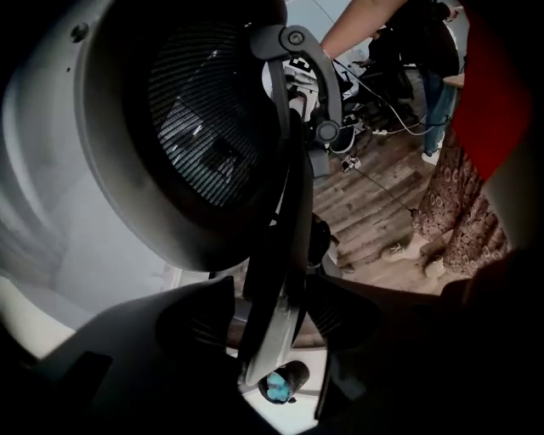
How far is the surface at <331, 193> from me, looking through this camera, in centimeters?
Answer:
123.9
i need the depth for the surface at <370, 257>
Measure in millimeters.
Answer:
761
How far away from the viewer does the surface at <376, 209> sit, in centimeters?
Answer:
87.5
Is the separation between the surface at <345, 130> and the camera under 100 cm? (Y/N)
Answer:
N.
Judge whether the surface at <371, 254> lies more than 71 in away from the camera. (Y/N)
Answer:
N.
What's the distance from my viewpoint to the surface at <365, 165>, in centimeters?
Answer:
109.6
